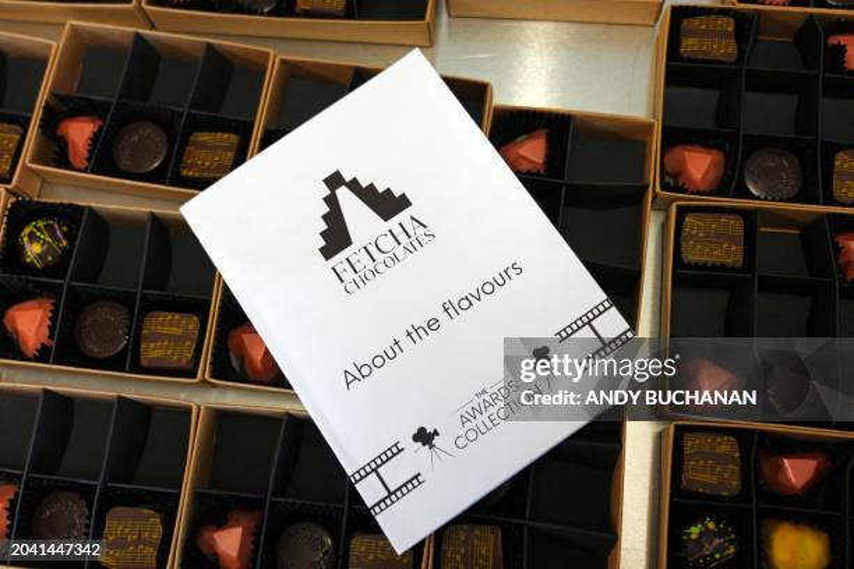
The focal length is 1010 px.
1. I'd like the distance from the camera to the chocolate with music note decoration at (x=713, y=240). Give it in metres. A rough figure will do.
0.41 m
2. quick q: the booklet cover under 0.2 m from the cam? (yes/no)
no
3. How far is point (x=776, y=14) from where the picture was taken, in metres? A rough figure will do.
0.44 m
